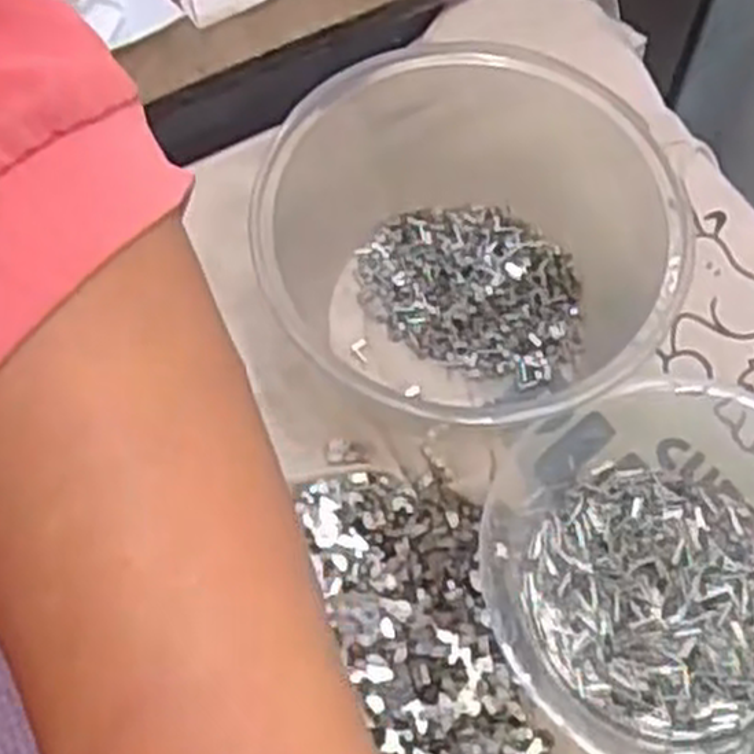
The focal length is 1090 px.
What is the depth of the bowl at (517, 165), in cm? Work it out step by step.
Opposite edges: (249, 239), (692, 239)
Actual size ≈ 16.3 cm
Apparent size = 692 - 249 = 443 px
Depth = focal length · actual size / apparent size = 1090 · 16.3 / 443 = 40.1 cm
